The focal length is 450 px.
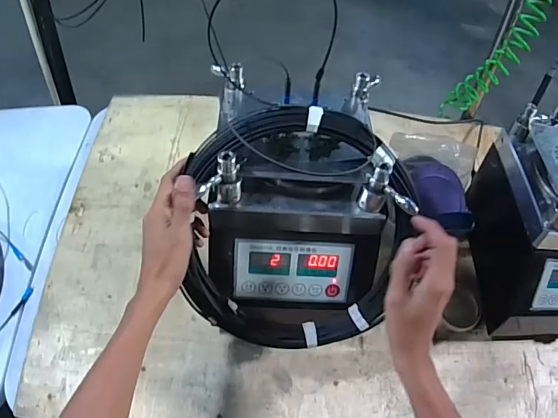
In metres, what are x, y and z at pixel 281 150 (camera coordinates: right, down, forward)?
(0.004, -0.069, 0.523)

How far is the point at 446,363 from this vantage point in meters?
0.659

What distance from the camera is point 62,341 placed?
2.056 feet

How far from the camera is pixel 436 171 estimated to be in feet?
2.486

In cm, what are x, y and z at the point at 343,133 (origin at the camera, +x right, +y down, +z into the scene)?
(7.3, -8.5, 49.3)

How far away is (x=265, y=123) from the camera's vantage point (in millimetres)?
488

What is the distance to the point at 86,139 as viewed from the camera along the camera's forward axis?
924mm

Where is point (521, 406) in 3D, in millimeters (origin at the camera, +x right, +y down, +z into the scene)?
(414, 318, 613)

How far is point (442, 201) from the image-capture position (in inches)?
29.73

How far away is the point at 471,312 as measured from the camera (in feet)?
2.322

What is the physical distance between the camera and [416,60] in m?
2.595

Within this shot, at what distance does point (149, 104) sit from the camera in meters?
0.972
